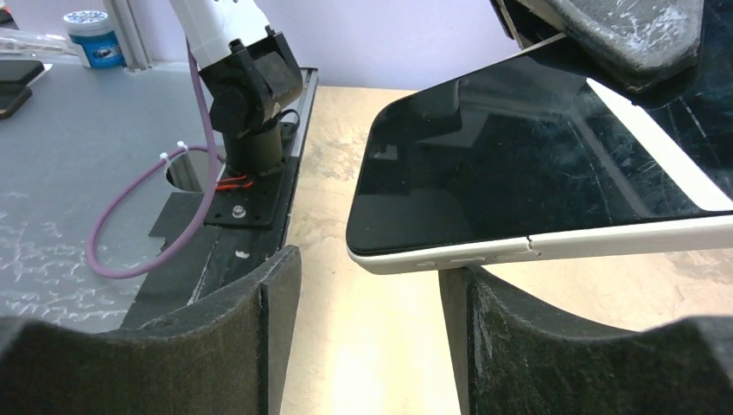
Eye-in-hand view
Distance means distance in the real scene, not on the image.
Going straight from the spot at (208, 195) to the spot at (244, 80) covers 4.3 in.
The spot at (244, 80) is at a depth of 13.3 in.
A straight line from the spot at (32, 350) to the spot at (486, 122) would be 4.6 in long.
Taking depth into account, the spot at (673, 247) and the spot at (525, 220) are 1.2 in apart.
In this image, the depth of the spot at (525, 220) is roughly 3.8 in.
Seen from the camera, the spot at (32, 350) lies at a depth of 1.4 in.
From the viewpoint of this photo, the spot at (300, 234) is 15.2 in away.
Ranking the spot at (486, 122) and the spot at (208, 195) by depth, the farther comes out as the spot at (208, 195).
